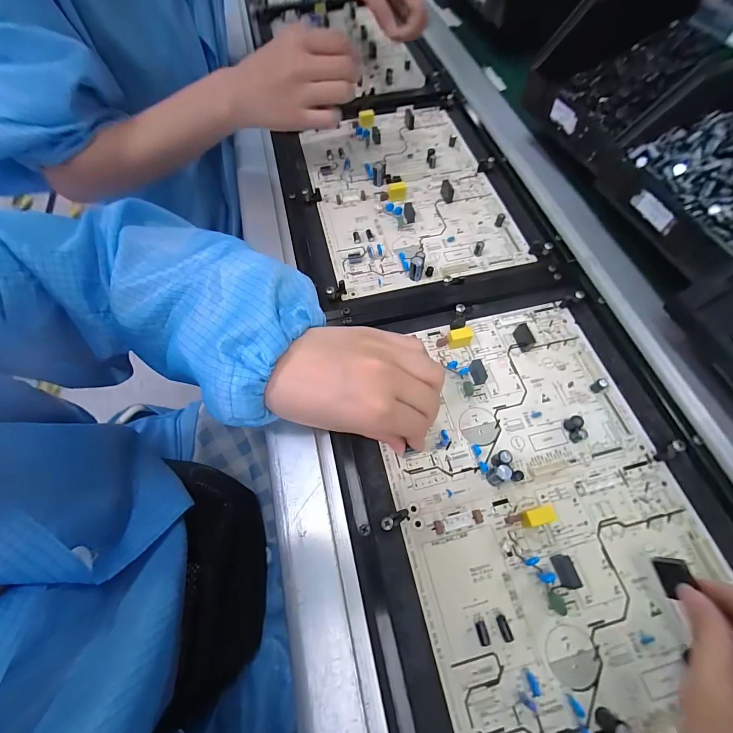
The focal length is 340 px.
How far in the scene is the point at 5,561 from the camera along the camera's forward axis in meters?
0.166

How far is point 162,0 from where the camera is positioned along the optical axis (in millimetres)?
331

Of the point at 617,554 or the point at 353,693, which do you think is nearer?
the point at 353,693

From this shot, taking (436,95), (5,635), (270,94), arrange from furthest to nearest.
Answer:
1. (436,95)
2. (270,94)
3. (5,635)

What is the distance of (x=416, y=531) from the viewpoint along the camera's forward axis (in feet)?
0.770

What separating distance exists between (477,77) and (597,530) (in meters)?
0.601

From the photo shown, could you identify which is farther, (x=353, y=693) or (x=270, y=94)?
(x=270, y=94)

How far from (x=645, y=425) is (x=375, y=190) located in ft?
1.137

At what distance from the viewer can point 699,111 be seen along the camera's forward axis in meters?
0.288

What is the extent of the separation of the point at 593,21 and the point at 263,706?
73.5 cm

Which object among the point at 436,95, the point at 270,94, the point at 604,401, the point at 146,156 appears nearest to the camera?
the point at 604,401

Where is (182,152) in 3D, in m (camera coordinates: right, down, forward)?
(-0.206, -0.239, 0.380)

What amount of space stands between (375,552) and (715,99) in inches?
17.76

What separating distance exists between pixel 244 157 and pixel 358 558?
0.439 metres

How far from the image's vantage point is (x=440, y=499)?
0.800 ft

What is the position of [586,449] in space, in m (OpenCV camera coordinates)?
(0.167, 0.063, 0.258)

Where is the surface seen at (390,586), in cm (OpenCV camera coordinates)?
(1.6, 14.3, 22.1)

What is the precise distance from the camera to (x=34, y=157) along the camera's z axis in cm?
34.4

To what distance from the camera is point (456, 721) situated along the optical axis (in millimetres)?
191

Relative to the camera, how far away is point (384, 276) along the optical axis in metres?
0.338

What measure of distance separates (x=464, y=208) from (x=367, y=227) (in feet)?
0.365

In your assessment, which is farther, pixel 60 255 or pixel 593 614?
pixel 60 255

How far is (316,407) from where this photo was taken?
0.649 ft
